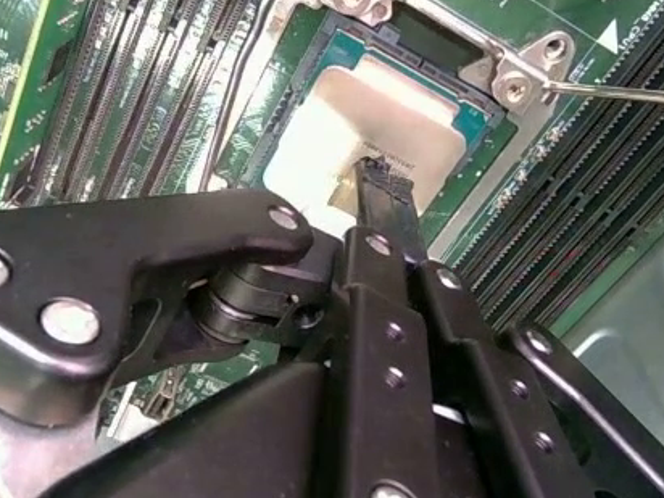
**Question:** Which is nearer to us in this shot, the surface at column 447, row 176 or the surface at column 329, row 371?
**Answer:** The surface at column 329, row 371.

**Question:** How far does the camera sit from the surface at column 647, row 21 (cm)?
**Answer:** Approx. 15.4 centimetres.

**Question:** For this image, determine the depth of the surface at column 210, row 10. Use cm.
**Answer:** Approx. 15.2 centimetres.

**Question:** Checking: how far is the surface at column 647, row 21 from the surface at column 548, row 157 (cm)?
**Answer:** Approx. 4.0 centimetres.

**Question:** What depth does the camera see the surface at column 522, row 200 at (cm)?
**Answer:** Approx. 18.0 centimetres.

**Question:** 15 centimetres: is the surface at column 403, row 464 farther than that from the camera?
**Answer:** No.

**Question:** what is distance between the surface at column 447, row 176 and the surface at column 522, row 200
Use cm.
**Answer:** Approx. 2.6 centimetres.

